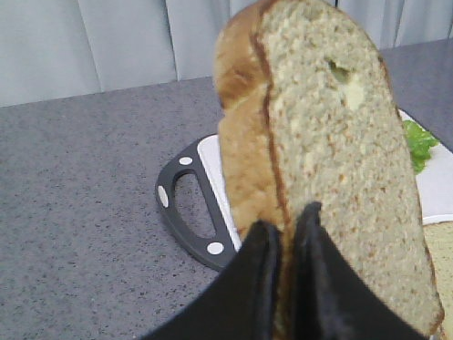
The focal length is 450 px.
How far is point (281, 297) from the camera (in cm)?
11.4
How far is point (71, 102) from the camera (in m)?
0.66
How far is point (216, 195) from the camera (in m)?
0.49
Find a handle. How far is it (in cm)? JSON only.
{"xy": [213, 252], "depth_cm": 42.5}
